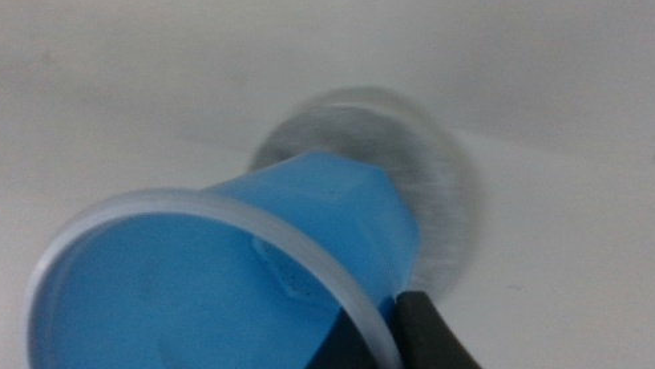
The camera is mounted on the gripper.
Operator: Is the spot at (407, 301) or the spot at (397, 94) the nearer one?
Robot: The spot at (407, 301)
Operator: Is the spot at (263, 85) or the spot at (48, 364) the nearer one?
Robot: The spot at (48, 364)
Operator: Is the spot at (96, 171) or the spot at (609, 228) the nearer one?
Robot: The spot at (609, 228)
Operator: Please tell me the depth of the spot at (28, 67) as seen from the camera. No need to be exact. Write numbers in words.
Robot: Two hundred fifty-one millimetres
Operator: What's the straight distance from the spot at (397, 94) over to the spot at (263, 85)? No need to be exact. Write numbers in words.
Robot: Fifty millimetres
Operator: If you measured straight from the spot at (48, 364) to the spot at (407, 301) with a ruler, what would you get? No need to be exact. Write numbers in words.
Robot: Ninety-five millimetres
